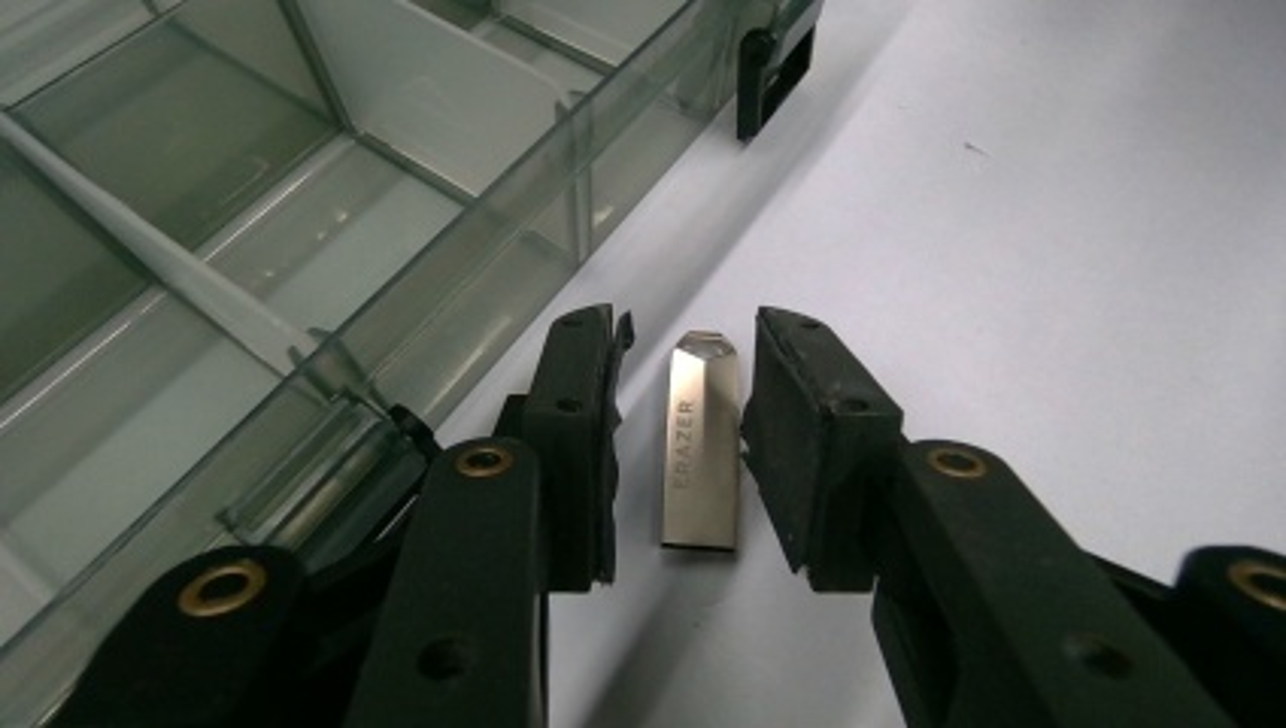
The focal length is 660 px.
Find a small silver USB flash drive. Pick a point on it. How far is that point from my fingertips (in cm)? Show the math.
Where the fingertips would meet: at (701, 376), depth ≈ 11.2 cm
Small silver USB flash drive: at (699, 447), depth ≈ 10.9 cm
Forward = object depth - fingertip depth = 10.9 - 11.2 = -0.3 cm
Right of the fingertips ≈ -0.1 cm
Down from the fingertips ≈ 1.2 cm
Distance = √(forward² + right² + down²) = √((-0.3)² + (-0.1)² + 1.2²) = 1.2 cm
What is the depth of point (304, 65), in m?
0.126
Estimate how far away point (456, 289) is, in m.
0.091
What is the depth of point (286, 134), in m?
0.131
